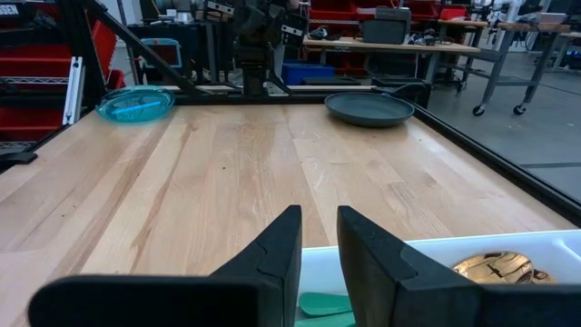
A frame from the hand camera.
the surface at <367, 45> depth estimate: 2.93 m
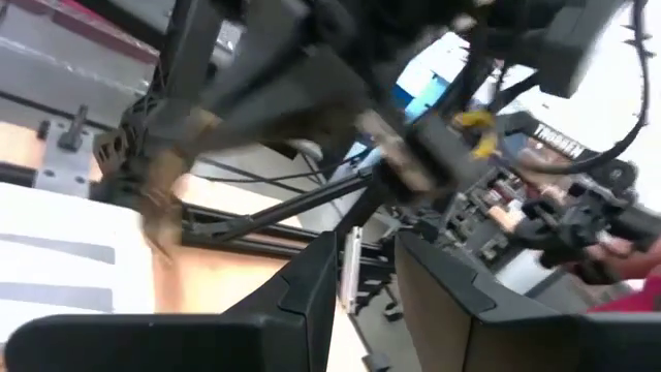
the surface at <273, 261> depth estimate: 0.56 m
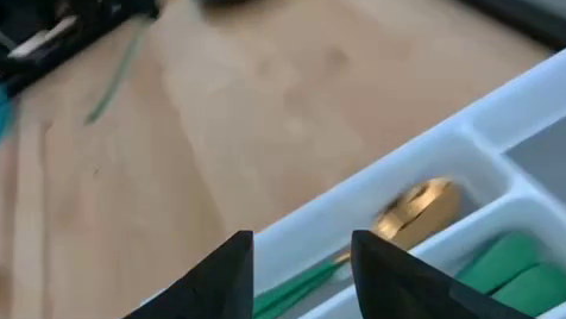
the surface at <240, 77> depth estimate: 0.45 m
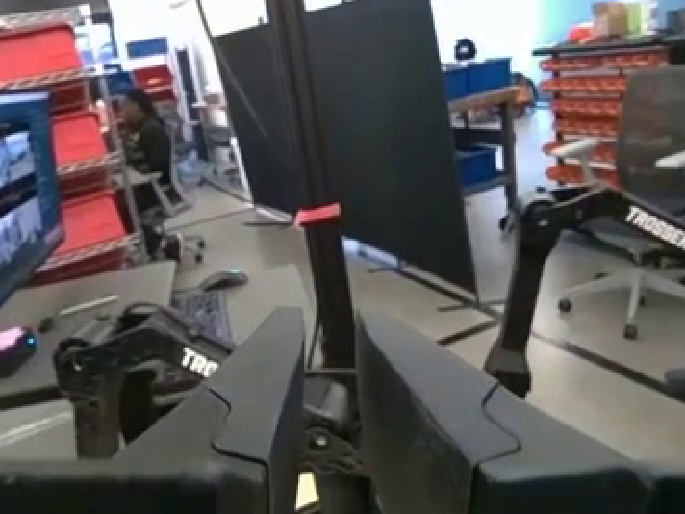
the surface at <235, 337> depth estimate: 1.34 m
